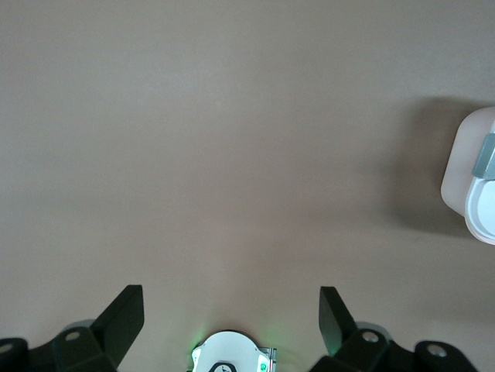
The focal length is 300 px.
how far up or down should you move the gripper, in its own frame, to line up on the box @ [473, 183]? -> Up by 4.7 centimeters.
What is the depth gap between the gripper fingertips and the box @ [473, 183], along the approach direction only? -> 28.2 centimeters.
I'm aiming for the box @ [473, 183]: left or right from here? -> Right.
